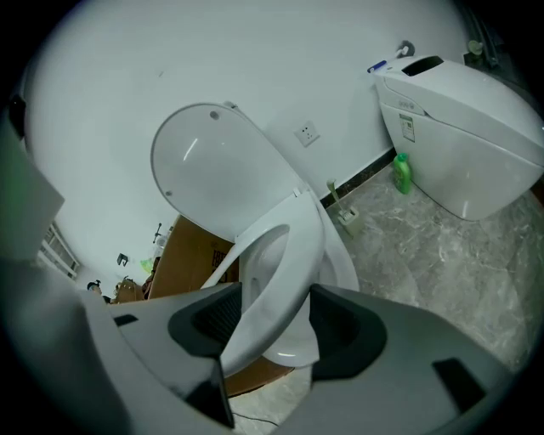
By what amount is the surface at <368, 281> deeper than the surface at <218, 122>? (Unit: inches) Number only.
=> 8.3
What is the distance between the surface at <198, 221> and the surface at <219, 234>, measured point to point? (Unit: inches) Number only.
=> 3.5
Depth of the surface at <207, 259> from the viewer? (Unit: inches) Number only.
=> 18.6
Estimate the distance between the camera and the surface at <219, 234>. (Unit: inches) Number only.
=> 18.0
Distance of the surface at <198, 221> from the lens? (Unit: inches) Number only.
=> 16.1
How far does the camera sit from the surface at <252, 285>? (Unit: inches) Number only.
=> 16.0
What's the camera's distance to the surface at <308, 152>? (Unit: inches) Number only.
=> 21.0
Distance between the surface at <207, 259> and the surface at <308, 152> please
(Unit: inches) Number only.
=> 24.8
